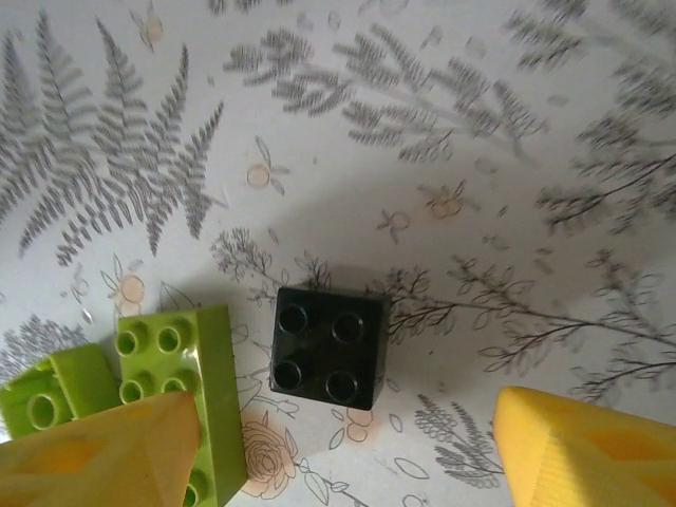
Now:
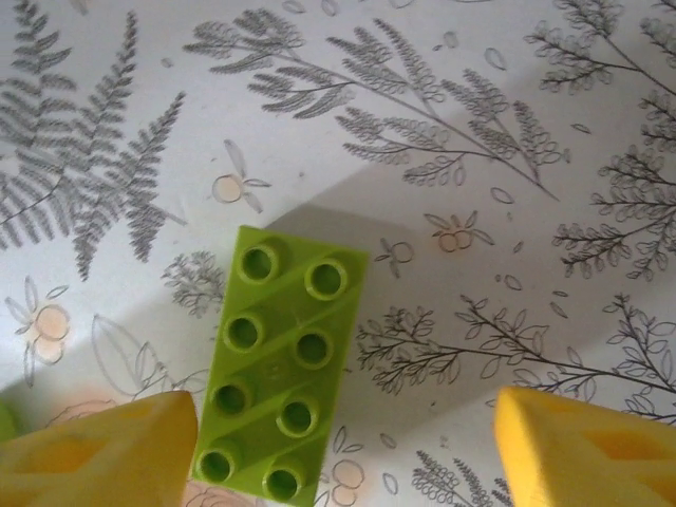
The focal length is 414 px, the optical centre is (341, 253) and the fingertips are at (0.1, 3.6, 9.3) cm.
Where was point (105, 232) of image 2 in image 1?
[168, 217]
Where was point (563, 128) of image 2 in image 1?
[541, 101]
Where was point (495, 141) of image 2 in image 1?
[479, 118]
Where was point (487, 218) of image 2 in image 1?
[474, 186]
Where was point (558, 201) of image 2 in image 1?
[538, 167]
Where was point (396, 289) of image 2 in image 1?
[396, 253]
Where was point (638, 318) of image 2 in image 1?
[622, 272]
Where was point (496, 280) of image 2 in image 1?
[484, 241]
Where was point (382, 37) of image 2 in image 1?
[379, 39]
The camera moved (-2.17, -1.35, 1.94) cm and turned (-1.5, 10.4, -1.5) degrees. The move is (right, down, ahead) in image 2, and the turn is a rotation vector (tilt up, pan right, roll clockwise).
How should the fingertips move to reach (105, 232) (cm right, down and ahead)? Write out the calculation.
In image 1: (168, 217)
Lens distortion: small
Without the rotation = (168, 217) rotated by (1.5, -10.4, 1.5) degrees = (72, 196)
Shift in y = 196 - 232 = -36 px
Pixels from centre = 196 - 253 = -57 px
Depth = (focal length · move down - pixels from centre · move ahead) / shift = (414 · (-1.35) - (-57) · 1.94) / (-36) = (-558.9 - (-110.58)) / (-36) = -448.32 / (-36) = 12.5 cm
Right of the camera = (x - centre x) · depth / focal length = (105 - 341) · 12.5 / 414 = -7.1 cm
Down from the camera = (y - centre y) · depth / focal length = (232 - 253) · 12.5 / 414 = -0.6 cm
From the fingertips = (right, down, depth) - fingertips = (-7.1, -0.6, 12.5) - (0.1, 3.6, 9.3) = (-7.2, -4.2, 3.2) cm
Between the fingers? no
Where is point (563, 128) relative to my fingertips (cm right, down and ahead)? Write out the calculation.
In image 1: (541, 101)
Lens distortion: small
Without the rotation = (541, 101) rotated by (1.5, -10.4, 1.5) degrees = (460, 103)
Shift in x = 460 - 563 = -103 px
Pixels from centre = 460 - 341 = 119 px
Depth = (focal length · move right - pixels from centre · move ahead) / shift = (414 · (-2.17) - 119 · 1.94) / (-103) = (-898.38 - 230.86) / (-103) = -1129.24 / (-103) = 11.0 cm
Right of the camera = (x - centre x) · depth / focal length = (563 - 341) · 11.0 / 414 = 5.9 cm
Down from the camera = (y - centre y) · depth / focal length = (128 - 253) · 11.0 / 414 = -3.3 cm
From the fingertips = (right, down, depth) - fingertips = (5.9, -3.3, 11.0) - (0.1, 3.6, 9.3) = (5.8, -6.9, 1.7) cm
Between the fingers? no
